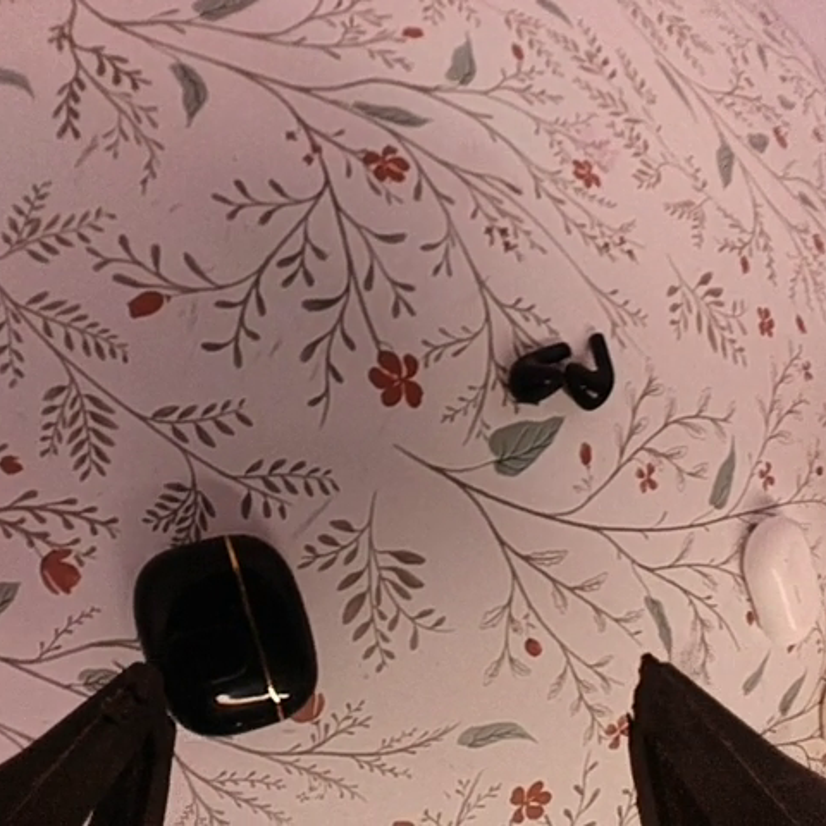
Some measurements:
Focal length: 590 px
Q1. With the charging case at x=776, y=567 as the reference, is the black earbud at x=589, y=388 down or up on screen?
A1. Up

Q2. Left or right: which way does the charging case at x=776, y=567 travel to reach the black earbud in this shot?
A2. Left

